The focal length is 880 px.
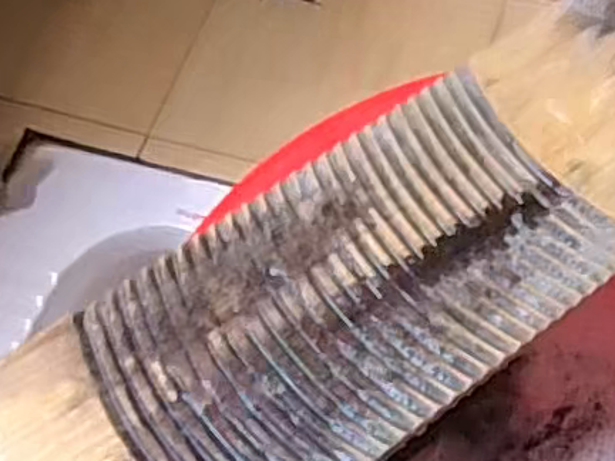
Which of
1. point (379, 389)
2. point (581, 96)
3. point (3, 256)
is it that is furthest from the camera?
point (3, 256)

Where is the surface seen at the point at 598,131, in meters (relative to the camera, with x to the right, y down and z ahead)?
(0.202, -0.069, 0.594)

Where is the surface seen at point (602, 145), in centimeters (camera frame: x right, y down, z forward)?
(20.3, -5.9, 58.8)

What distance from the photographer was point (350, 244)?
0.58m

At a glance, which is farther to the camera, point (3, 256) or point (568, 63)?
point (3, 256)

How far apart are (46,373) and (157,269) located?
0.09 metres

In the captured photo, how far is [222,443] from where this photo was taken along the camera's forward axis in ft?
1.73

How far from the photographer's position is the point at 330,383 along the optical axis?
21.05 inches

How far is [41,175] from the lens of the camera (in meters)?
0.88

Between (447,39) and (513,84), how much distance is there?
0.31 meters

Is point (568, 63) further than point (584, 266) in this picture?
Yes

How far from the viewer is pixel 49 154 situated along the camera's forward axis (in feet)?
2.92

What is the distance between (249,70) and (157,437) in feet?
1.57

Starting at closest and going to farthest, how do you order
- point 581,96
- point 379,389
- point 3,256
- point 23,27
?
point 379,389 < point 581,96 < point 3,256 < point 23,27

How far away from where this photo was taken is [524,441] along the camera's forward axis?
0.66 meters

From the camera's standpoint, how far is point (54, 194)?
0.88 meters

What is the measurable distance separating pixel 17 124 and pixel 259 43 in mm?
247

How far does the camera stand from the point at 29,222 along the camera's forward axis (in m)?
0.87

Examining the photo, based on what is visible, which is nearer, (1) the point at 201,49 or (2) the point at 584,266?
(2) the point at 584,266

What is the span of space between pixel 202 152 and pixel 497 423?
395 mm

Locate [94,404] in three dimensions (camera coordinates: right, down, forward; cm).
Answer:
(-12.5, 10.5, 54.7)

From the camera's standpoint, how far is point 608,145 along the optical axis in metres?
0.59

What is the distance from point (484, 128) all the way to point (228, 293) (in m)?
0.21
